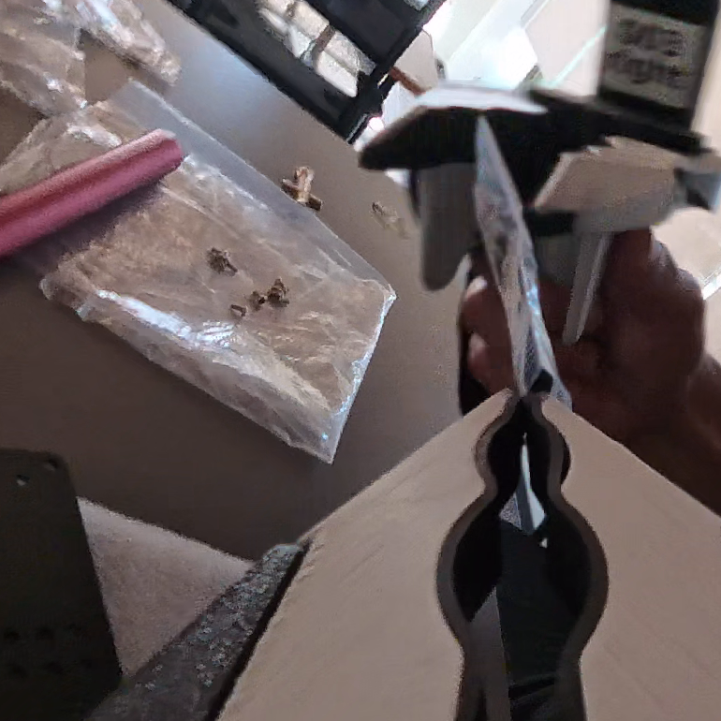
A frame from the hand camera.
(1) What depth does the camera see the spot at (713, 459) at (inches)? Round it.
Solution: Estimated at 12 inches.
(2) The spot at (568, 98) or the spot at (650, 199): which one is farther away from the camera?
Solution: The spot at (568, 98), by depth.
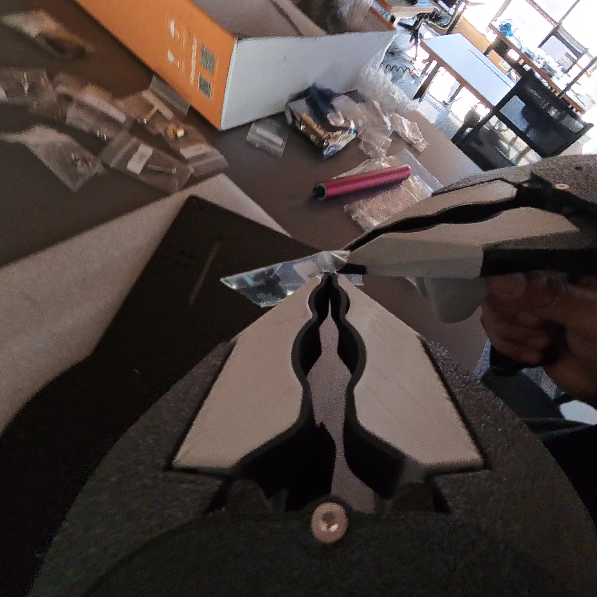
(3) What depth does the camera see the spot at (276, 555) at (inches)? Round it.
Solution: Estimated at 2 inches.
(4) The spot at (116, 351) or the spot at (334, 112): which one is farther away from the camera?
Solution: The spot at (334, 112), by depth.
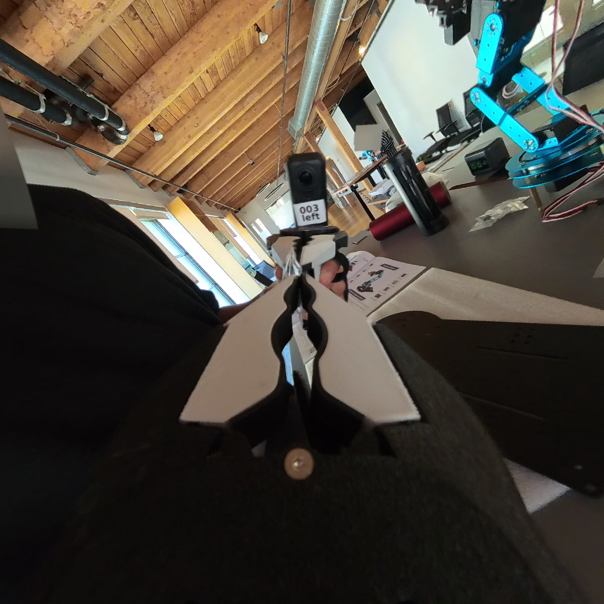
(5) What depth does the camera see the spot at (498, 231) at (inches)? Round it.
Solution: Estimated at 16 inches.
(6) The spot at (297, 368) or the spot at (530, 105): which one is farther away from the camera?
Solution: The spot at (530, 105), by depth.
